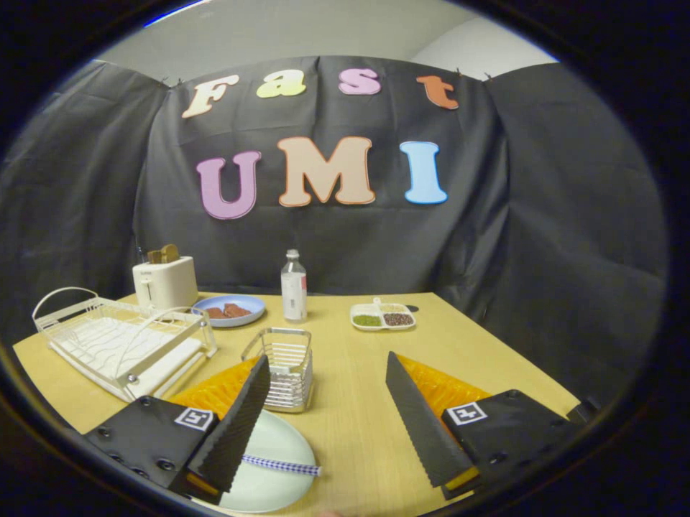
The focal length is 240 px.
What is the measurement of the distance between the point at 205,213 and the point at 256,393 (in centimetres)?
97.2

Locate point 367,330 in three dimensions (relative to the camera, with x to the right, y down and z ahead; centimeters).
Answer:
(5.1, 17.9, 48.8)

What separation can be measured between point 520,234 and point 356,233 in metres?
0.657

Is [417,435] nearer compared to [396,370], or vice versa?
[417,435]

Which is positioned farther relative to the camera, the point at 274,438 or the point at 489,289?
the point at 489,289

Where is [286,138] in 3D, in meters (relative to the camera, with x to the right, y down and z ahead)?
(-0.229, -0.568, 0.824)

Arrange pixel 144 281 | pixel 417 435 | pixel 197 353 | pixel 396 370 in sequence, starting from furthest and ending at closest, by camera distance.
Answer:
pixel 144 281 > pixel 197 353 > pixel 396 370 > pixel 417 435

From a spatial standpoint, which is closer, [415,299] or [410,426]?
[410,426]

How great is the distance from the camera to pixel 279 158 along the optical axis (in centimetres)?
83.4

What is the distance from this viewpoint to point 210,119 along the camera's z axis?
0.784m

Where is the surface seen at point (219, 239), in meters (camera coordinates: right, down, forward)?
(-0.515, -0.095, 0.873)

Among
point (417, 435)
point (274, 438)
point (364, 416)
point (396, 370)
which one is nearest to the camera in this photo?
point (417, 435)

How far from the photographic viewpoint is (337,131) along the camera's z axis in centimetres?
82.3

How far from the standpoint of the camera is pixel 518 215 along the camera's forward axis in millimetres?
735

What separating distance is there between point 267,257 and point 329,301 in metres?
0.367

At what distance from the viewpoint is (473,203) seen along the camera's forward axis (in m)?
0.809

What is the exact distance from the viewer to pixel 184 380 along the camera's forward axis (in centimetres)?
26.1

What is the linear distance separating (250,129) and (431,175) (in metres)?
0.784

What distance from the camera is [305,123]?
2.687 ft

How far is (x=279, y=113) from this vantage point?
0.813 meters

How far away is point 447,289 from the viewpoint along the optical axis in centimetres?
85.6

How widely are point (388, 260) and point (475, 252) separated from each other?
1.159 feet

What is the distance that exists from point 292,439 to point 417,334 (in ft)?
1.173
